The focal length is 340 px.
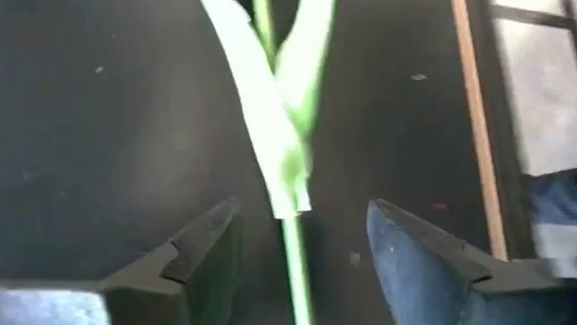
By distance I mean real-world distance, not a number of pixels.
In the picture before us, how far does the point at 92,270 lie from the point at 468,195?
15.2 cm

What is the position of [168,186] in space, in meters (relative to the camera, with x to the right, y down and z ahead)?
(-0.042, 0.008, 0.118)

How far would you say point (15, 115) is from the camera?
0.11 meters

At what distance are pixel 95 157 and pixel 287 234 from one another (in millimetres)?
72

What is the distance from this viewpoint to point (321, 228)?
13.1cm

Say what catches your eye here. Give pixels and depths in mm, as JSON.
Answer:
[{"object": "leaves", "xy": [282, 122], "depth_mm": 127}, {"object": "stem", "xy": [296, 265], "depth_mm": 123}]

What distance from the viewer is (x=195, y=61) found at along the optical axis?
5.17 inches

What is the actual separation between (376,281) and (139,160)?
0.322ft

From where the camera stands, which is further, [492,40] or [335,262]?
[492,40]

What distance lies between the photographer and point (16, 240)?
3.99 inches

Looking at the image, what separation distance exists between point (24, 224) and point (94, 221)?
0.065ft

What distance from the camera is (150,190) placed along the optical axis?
11.6 centimetres

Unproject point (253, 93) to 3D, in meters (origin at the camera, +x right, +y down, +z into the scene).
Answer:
(-0.013, -0.026, 0.128)

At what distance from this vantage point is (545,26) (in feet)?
4.70

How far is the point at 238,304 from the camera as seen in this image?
0.12 m

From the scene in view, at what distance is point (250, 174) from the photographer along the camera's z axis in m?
0.13

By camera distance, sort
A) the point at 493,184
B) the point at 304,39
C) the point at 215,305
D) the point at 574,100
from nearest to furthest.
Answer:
the point at 215,305 → the point at 304,39 → the point at 493,184 → the point at 574,100

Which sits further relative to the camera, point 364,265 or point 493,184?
point 493,184
